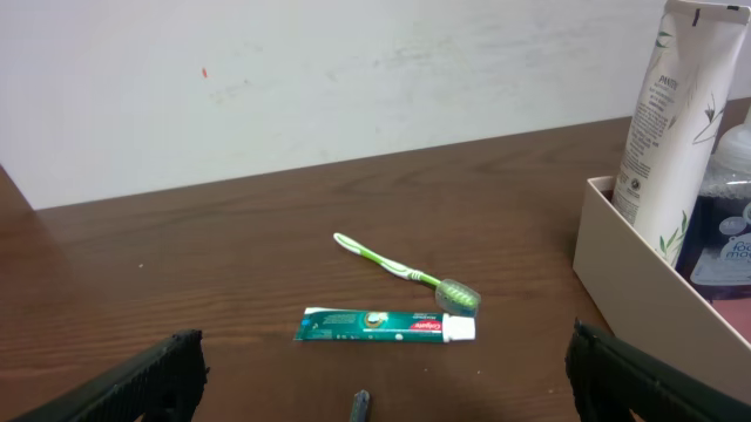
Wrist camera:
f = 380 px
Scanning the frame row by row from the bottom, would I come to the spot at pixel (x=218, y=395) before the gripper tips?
Yes.
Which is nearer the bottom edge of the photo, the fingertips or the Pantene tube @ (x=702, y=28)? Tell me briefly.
The fingertips are closer to the bottom edge than the Pantene tube @ (x=702, y=28).
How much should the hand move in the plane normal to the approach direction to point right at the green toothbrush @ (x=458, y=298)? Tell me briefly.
It's 6.4 centimeters right and 12.5 centimeters down.
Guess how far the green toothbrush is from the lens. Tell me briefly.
That's 30.6 centimeters.
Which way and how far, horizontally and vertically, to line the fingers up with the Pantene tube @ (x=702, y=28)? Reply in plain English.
Needs 17.1 centimeters right and 7.1 centimeters up to point at the Pantene tube @ (x=702, y=28).
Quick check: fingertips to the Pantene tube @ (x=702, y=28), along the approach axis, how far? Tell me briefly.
Roughly 15.1 centimeters ahead of the tips.
